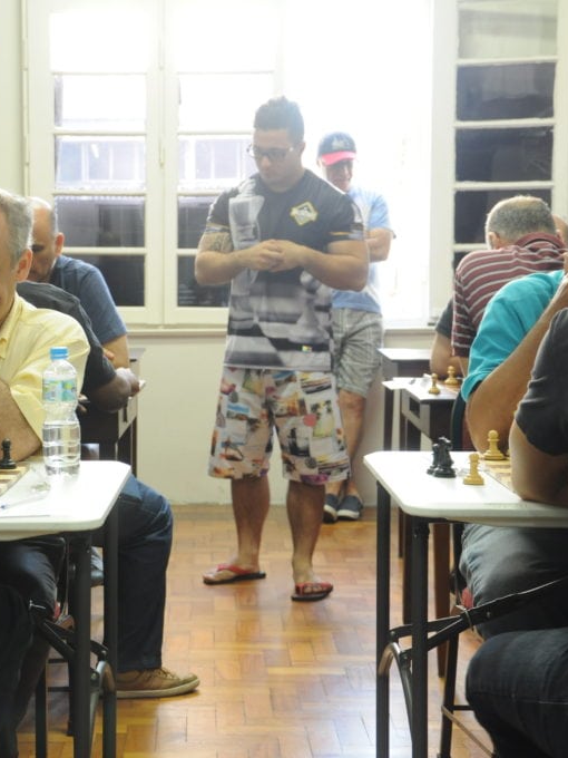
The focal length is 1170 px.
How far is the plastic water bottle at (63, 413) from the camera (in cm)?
265.4
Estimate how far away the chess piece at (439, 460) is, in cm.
237.9
